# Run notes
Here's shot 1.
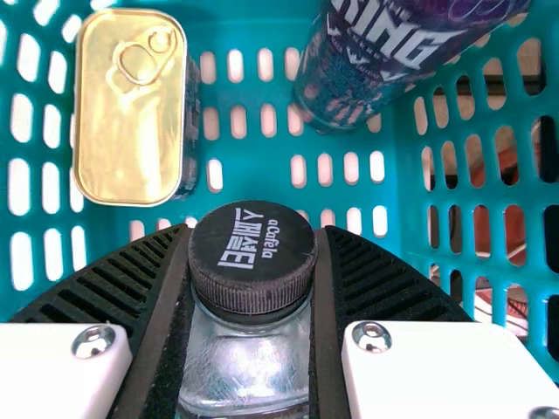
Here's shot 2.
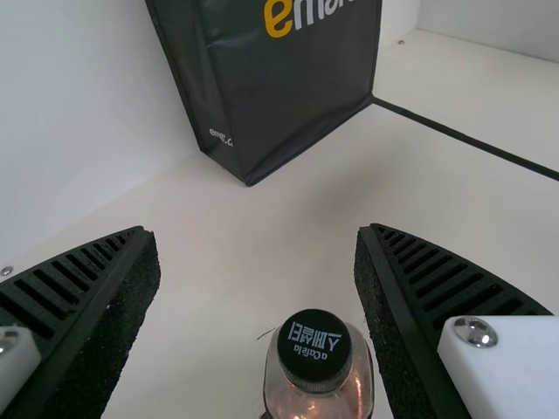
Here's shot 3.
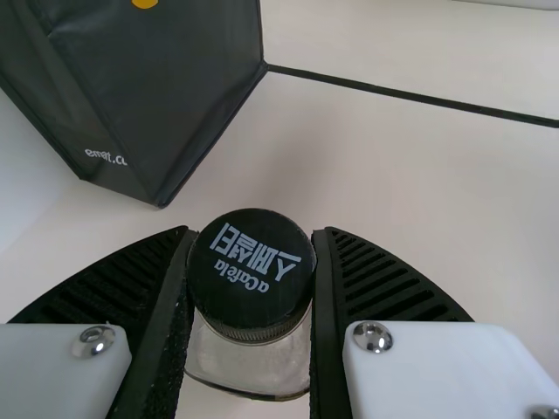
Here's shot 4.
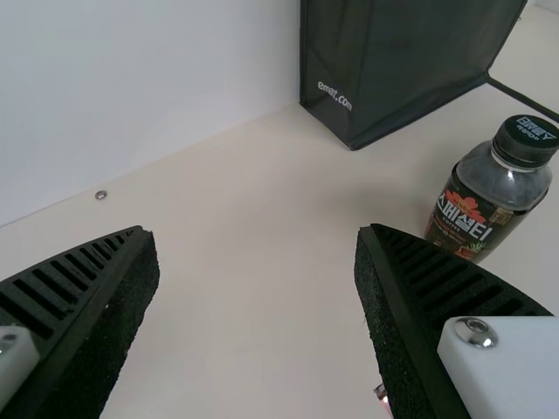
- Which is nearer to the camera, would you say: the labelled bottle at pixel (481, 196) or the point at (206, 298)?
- the labelled bottle at pixel (481, 196)
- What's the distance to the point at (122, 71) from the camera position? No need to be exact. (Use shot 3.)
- ~0.28 meters
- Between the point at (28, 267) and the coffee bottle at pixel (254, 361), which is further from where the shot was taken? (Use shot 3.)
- the point at (28, 267)
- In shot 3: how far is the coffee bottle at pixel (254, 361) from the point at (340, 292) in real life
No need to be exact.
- ~0.05 meters
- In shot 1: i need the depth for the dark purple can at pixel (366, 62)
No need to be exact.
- ~0.12 meters
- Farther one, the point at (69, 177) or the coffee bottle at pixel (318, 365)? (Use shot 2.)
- the point at (69, 177)
